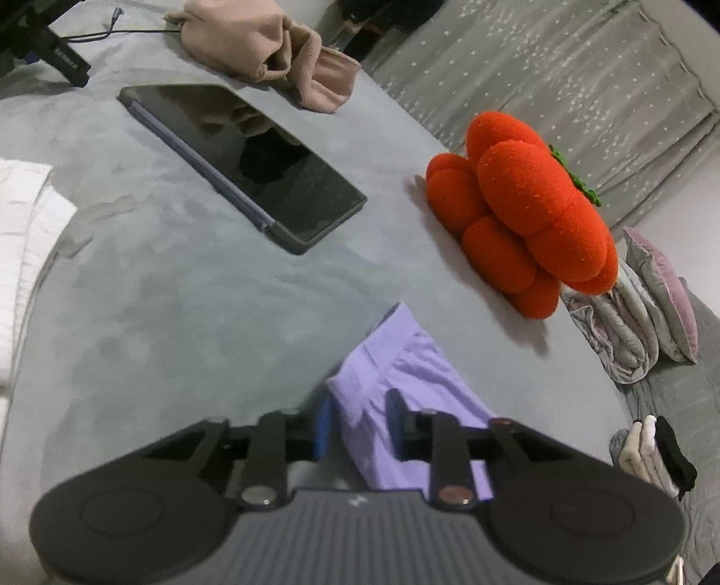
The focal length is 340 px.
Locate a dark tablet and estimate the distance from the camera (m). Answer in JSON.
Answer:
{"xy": [243, 162], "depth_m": 0.259}

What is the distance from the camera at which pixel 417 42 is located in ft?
5.94

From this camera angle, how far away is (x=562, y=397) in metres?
0.49

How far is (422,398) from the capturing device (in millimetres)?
220

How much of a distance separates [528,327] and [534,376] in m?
0.14

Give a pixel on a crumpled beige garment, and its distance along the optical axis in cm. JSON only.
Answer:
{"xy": [269, 49], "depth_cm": 34.3}

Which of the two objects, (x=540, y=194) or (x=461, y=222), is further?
(x=461, y=222)

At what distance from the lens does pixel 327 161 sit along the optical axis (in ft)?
1.28

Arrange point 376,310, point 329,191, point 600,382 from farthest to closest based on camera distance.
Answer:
point 600,382 → point 329,191 → point 376,310

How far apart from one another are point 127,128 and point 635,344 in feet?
4.91

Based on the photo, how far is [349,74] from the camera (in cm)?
50.5

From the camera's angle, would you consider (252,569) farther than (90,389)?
No

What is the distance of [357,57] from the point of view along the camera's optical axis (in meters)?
1.95

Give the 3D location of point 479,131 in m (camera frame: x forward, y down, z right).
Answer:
(0.440, -0.289, 0.187)

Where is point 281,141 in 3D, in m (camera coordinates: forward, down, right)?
(0.329, -0.195, -0.085)

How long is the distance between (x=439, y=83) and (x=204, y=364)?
100.94 inches

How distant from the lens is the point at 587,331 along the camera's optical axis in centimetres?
103.1

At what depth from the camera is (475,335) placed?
0.38 m

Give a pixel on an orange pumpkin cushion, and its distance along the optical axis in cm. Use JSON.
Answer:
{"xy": [531, 211], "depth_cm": 39.1}

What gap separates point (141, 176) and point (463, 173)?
490 millimetres
